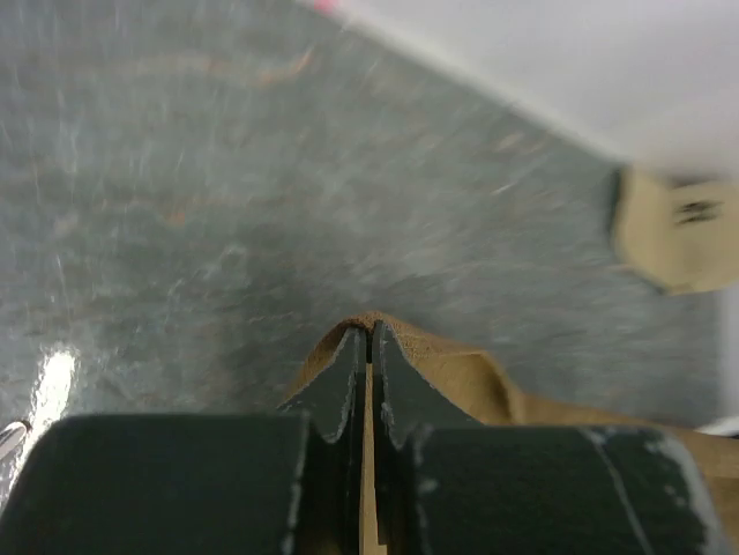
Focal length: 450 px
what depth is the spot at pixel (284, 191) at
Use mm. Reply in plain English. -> From the viewpoint of this photo, the spot at pixel (284, 191) is 437 mm away.
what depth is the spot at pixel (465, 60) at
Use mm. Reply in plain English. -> From the viewpoint of this photo, the spot at pixel (465, 60) is 532 mm away.
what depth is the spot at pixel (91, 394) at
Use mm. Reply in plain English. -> From the viewpoint of this photo, the spot at pixel (91, 394) is 344 mm away.
